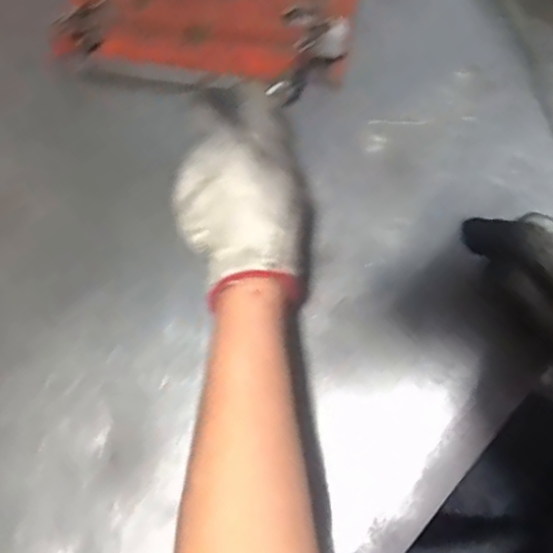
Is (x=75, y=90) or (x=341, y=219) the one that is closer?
(x=341, y=219)

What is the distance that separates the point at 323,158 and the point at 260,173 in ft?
0.40

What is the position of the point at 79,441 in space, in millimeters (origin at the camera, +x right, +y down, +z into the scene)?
(-130, 107, 511)

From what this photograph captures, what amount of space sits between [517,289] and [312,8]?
286 mm

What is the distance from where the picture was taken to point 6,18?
0.61 m

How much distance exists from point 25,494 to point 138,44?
0.35m

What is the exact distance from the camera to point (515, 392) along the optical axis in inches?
18.76

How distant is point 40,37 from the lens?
616 millimetres

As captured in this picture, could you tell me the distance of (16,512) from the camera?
50.3cm

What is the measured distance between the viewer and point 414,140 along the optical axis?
0.54 metres

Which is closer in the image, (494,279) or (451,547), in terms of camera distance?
(494,279)

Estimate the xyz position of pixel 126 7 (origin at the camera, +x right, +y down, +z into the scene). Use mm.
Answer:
(-128, -231, 594)

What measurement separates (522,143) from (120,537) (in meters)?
0.39

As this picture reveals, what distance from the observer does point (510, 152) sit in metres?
0.52

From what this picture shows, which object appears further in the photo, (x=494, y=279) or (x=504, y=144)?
(x=504, y=144)

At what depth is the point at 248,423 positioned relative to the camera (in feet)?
1.20

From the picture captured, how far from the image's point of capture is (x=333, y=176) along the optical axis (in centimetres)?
52.2

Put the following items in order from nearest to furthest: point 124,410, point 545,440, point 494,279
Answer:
point 494,279, point 124,410, point 545,440

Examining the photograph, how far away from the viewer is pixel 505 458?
0.58 m

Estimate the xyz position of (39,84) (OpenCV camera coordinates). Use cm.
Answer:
(-20.0, -16.5, 60.9)

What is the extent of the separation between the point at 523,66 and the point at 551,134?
0.07m

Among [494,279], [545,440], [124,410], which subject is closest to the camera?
[494,279]

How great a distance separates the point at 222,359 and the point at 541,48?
363 mm
